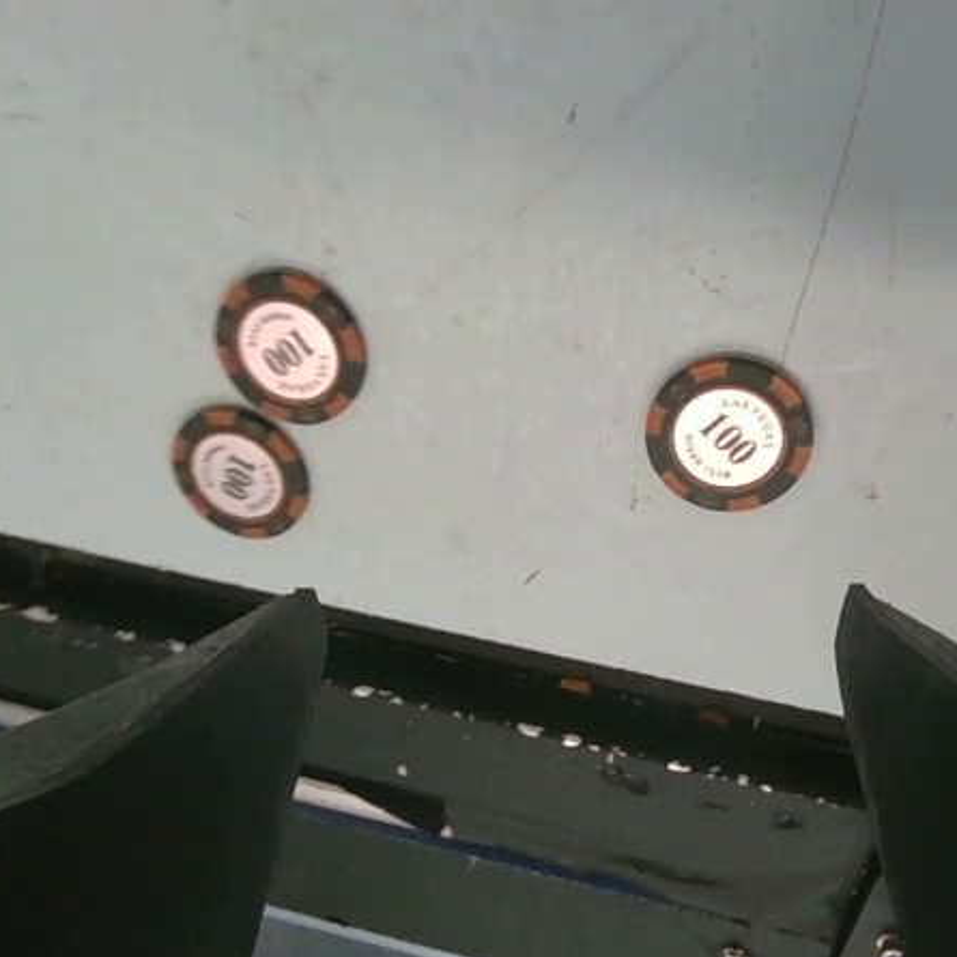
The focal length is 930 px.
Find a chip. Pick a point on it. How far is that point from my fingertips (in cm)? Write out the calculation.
Where the fingertips would meet: pixel (576, 621), depth ≈ 14.9 cm
Chip: pixel (727, 413), depth ≈ 22.1 cm
Ahead = object depth − fingertip depth = 22.1 − 14.9 = 7.2 cm
Right of the fingertips ≈ 3.5 cm
Down from the fingertips ≈ -4.1 cm
Straight-line distance = √(ahead² + right² + down²) = √(7.2² + 3.5² + (-4.1)²) = 9.0 cm
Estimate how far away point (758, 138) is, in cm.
19.2
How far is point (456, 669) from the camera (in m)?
0.28
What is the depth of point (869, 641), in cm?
13.5
